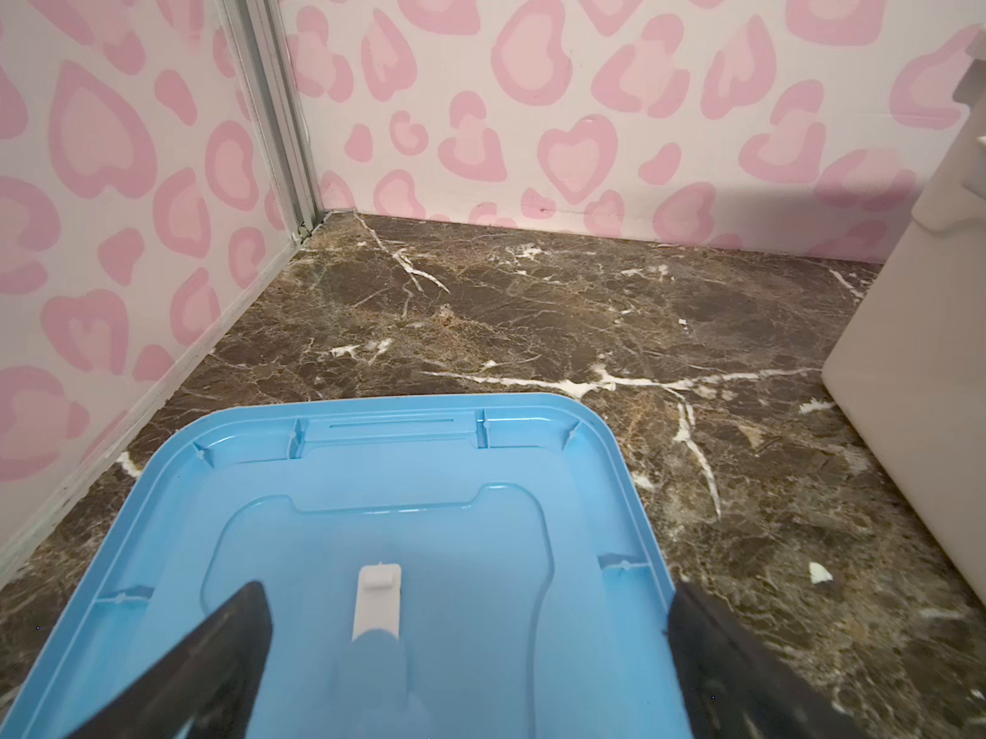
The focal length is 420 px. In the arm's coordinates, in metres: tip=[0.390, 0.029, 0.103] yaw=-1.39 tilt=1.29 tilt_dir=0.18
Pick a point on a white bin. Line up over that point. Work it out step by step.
White bin: at (946, 373)
Spot straight below the gripper: (460, 702)
Offset right in the image ≈ 0.218 m
Offset up in the image ≈ 0.097 m
Image right, in the arm's axes = (cos(yaw), sin(yaw)) = (cos(-1.39), sin(-1.39)) = (0.180, -0.984)
Image up, in the arm's axes = (-sin(yaw), cos(yaw)) = (0.984, 0.180)
Move = offset right × image right + offset up × image up = 0.218 × (0.180, -0.984) + 0.097 × (0.984, 0.180) = (0.135, -0.197) m
Goal = tip + move = (0.390, 0.029) + (0.135, -0.197) = (0.525, -0.168) m
Length of the move = √(0.135² + (-0.197)²) = 0.239 m
Already lined up (within 0.02 m)? 0.239 ≥ 0.02, so no
